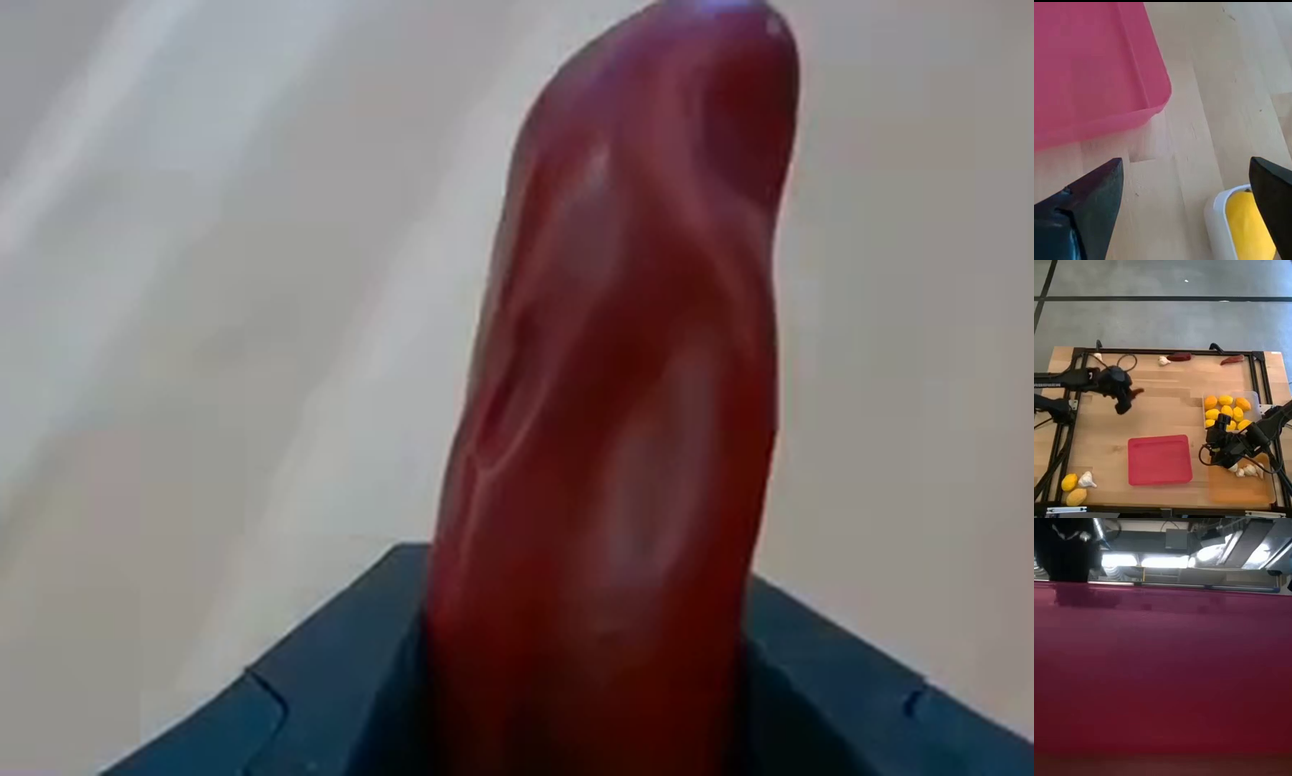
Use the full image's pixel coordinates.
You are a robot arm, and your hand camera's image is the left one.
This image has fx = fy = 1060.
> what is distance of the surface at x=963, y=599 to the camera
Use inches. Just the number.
10.5
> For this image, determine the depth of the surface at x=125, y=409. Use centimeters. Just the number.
24.0
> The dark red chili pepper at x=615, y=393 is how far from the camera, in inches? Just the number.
3.2
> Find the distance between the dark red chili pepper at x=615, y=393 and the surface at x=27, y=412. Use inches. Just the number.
7.7
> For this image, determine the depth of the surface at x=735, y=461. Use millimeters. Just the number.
82
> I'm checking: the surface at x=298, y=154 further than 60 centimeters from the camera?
no
